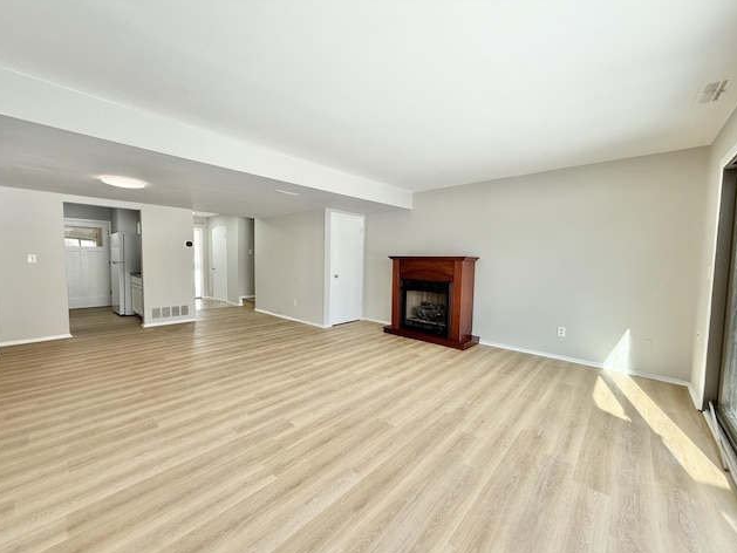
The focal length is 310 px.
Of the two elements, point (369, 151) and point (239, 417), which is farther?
point (369, 151)

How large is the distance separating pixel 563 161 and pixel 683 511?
322 centimetres

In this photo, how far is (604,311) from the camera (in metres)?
3.57

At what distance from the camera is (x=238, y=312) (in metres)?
6.85

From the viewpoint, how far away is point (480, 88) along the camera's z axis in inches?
80.5

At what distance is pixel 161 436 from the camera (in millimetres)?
2138

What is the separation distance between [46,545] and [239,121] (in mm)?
2722

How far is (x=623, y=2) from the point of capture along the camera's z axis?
136 centimetres

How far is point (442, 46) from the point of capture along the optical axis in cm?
165

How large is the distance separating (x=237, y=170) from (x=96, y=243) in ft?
21.3

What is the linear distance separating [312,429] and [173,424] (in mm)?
1028

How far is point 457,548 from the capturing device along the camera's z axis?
4.41ft

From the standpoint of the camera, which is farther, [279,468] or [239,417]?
[239,417]

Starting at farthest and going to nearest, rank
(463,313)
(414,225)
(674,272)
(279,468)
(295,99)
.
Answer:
(414,225), (463,313), (674,272), (295,99), (279,468)

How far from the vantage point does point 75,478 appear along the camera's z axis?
5.65 ft

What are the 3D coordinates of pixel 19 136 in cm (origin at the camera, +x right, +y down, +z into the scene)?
(-252, -101, 225)

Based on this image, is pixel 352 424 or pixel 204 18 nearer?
pixel 204 18

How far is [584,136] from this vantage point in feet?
9.20

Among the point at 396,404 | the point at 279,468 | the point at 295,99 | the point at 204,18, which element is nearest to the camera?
the point at 204,18

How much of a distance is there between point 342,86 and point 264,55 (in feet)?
1.66

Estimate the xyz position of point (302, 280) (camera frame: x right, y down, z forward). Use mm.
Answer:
(-1234, 80, 5854)

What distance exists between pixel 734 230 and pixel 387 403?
9.98ft

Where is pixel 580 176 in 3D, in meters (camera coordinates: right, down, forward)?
(2.53, -1.19, 3.70)
